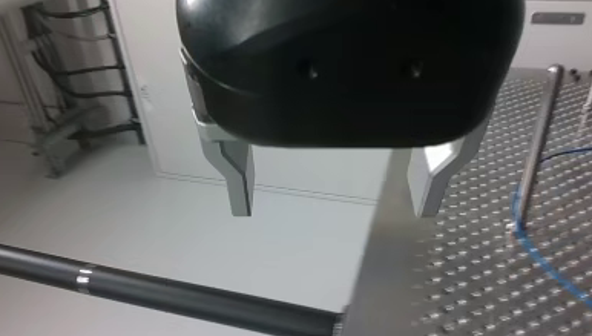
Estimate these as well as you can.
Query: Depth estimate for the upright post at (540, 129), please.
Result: approximately 0.382 meters
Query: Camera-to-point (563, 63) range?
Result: approximately 1.195 meters
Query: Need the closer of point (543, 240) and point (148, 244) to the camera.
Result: point (543, 240)
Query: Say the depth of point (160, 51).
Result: approximately 1.569 meters
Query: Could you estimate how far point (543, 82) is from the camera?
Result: approximately 0.751 meters
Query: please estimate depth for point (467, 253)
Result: approximately 0.412 meters
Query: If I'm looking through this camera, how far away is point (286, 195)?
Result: approximately 1.706 meters
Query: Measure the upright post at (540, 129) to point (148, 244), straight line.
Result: approximately 1.339 meters
